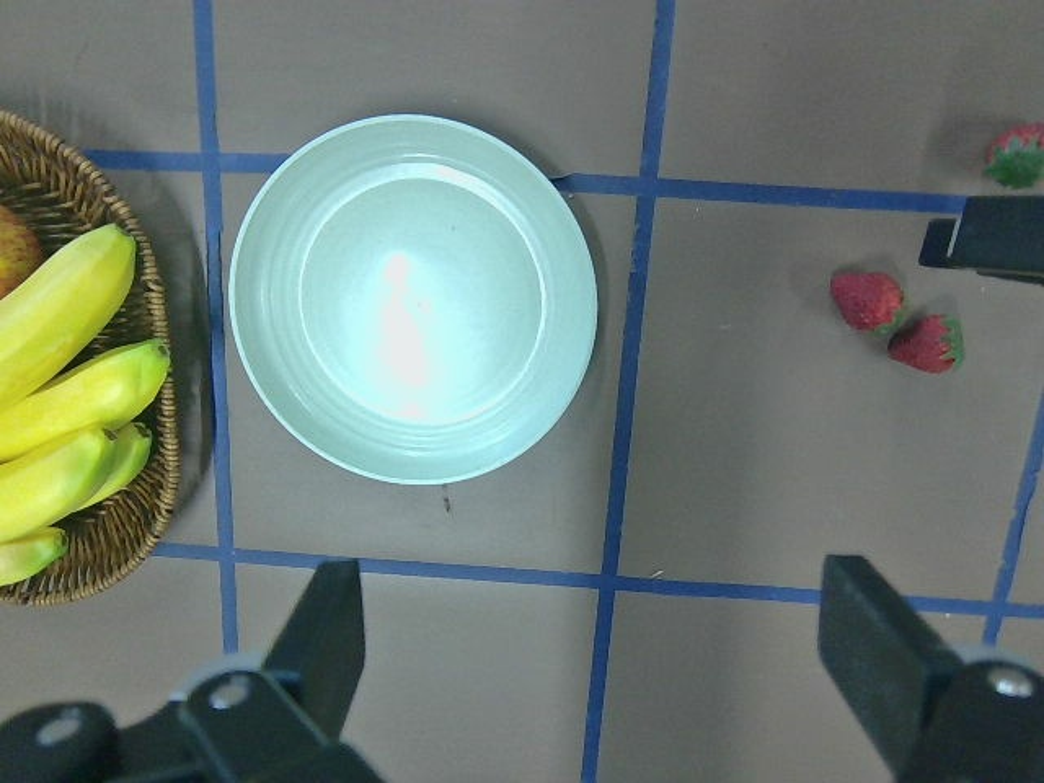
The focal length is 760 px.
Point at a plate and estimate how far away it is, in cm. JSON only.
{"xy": [415, 297], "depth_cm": 42.4}
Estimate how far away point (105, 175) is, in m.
0.42
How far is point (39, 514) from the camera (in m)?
0.39
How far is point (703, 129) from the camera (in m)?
0.40
